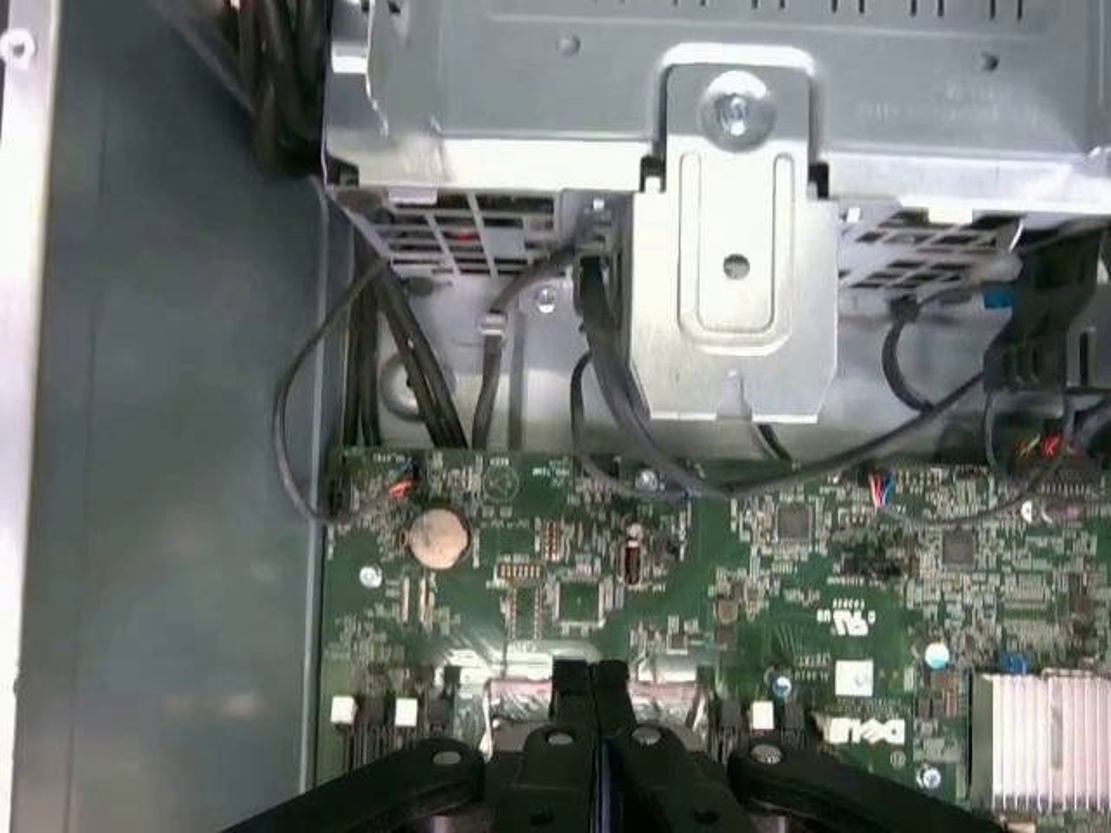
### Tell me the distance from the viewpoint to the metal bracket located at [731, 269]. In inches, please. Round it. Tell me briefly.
Depth: 6 in.

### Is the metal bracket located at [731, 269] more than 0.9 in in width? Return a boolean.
true

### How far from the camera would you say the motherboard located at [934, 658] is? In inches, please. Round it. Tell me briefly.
Roughly 9 in.

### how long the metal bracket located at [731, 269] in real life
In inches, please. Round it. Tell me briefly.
It measures roughly 3 in.

